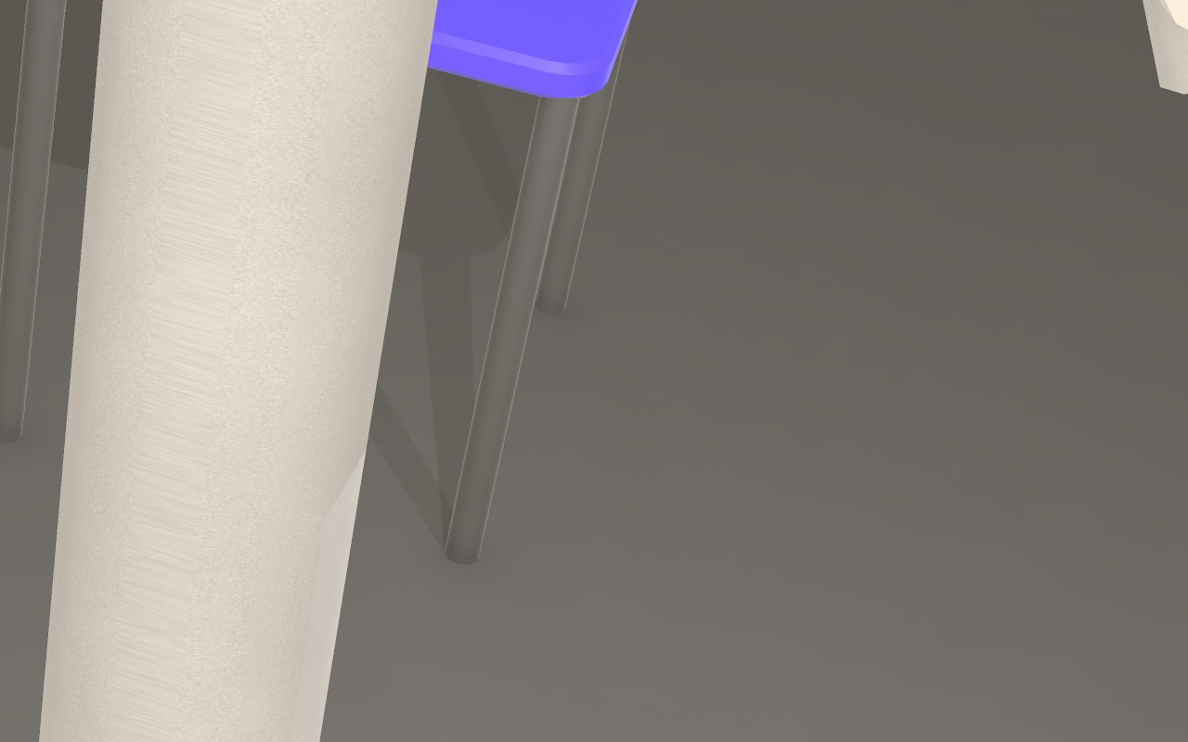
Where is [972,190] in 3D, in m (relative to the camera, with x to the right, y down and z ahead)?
(0.381, -0.182, 3.003)

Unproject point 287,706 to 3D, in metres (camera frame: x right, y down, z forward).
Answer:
(-0.077, 0.085, 0.750)

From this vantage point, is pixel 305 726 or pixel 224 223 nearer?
pixel 224 223

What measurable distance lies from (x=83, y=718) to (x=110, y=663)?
0.025 meters

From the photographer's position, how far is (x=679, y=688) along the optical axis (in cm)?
229.1

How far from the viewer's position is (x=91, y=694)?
74.5 cm

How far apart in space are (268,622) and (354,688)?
59.30 inches

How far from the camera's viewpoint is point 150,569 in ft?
2.340

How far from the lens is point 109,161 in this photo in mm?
664

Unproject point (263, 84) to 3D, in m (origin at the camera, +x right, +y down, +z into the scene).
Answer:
(-0.070, -0.061, 0.634)

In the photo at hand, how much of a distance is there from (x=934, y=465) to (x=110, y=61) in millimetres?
1991

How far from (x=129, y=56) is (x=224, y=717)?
18.2cm

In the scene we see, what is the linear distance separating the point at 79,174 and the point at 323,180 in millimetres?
2106

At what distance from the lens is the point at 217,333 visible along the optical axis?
0.671m

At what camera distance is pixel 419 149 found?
2.863 metres

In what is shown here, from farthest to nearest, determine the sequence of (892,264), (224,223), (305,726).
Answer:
(892,264) > (305,726) > (224,223)

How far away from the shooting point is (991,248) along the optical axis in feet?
9.573

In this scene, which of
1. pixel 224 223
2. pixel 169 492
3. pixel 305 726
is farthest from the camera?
pixel 305 726

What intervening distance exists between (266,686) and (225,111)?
16.9 cm

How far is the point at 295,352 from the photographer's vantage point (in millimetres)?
678

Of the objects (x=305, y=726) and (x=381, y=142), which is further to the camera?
(x=305, y=726)

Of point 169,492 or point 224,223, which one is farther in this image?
point 169,492

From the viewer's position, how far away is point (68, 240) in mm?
2625
